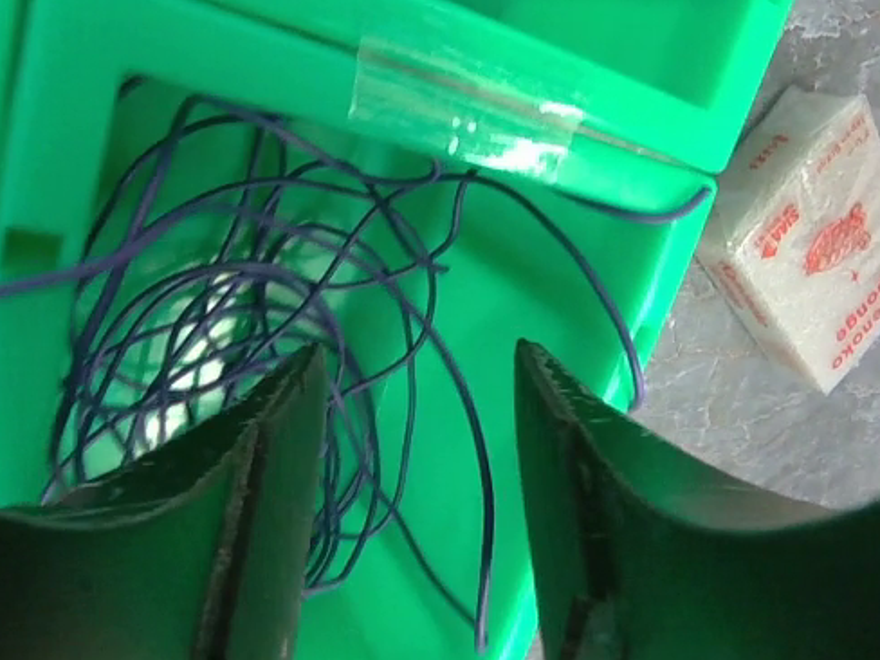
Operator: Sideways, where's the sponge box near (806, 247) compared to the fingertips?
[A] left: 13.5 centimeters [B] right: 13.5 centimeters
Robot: [B] right: 13.5 centimeters
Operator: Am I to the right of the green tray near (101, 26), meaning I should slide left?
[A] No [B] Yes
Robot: [B] Yes
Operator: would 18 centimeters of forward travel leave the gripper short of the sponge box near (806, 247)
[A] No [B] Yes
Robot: [A] No
